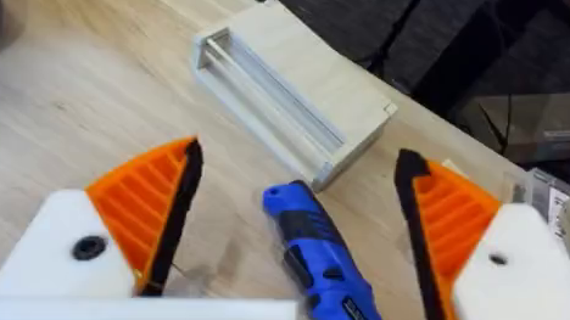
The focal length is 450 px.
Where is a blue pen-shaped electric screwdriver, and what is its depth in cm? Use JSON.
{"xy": [323, 269], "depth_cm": 35.0}
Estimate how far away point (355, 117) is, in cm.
42.3
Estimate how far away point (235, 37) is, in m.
0.44
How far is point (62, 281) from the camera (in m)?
0.14
